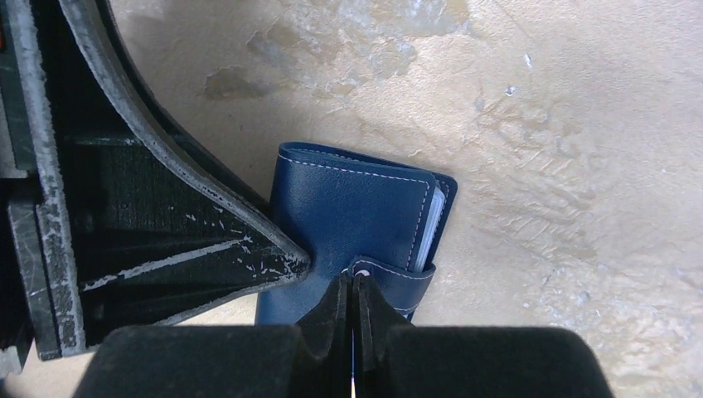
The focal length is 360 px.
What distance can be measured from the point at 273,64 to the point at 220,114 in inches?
1.31

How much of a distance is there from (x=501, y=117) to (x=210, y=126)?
0.429 ft

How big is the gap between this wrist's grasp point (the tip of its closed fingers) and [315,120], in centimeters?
7.6

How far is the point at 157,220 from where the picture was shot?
109 millimetres

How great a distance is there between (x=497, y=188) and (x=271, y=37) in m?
0.121

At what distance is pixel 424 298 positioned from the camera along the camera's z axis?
19.0 cm

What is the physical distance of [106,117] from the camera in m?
0.089

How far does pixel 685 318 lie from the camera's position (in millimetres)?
188

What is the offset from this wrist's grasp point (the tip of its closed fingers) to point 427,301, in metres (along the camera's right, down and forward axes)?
(0.039, 0.016, 0.044)

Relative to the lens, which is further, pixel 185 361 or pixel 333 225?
pixel 333 225

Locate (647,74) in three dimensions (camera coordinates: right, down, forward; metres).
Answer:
(0.122, -0.054, 0.150)

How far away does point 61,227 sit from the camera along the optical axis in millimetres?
85

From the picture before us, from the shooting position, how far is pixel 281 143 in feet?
0.543

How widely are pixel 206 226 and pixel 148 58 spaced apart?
9.0 centimetres

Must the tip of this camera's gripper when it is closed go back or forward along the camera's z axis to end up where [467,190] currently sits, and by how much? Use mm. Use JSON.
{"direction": "forward", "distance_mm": 23}

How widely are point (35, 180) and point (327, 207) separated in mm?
89

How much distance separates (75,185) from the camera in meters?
0.090

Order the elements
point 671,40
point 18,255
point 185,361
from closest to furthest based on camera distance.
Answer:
point 185,361 < point 18,255 < point 671,40

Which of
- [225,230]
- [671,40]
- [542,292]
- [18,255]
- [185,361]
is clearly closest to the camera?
[185,361]

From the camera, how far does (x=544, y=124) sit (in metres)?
0.158

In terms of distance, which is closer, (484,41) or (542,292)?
(484,41)

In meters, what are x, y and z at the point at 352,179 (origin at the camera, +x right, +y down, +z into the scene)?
(-0.002, -0.009, 0.140)

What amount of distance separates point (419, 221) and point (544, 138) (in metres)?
0.071

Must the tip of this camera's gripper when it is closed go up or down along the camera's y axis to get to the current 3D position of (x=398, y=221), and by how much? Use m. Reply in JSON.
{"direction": "up", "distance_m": 0.028}

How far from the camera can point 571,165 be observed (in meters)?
0.164

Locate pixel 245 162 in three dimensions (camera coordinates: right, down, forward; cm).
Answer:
(-5.3, -1.9, 16.9)

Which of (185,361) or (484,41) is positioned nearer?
(185,361)
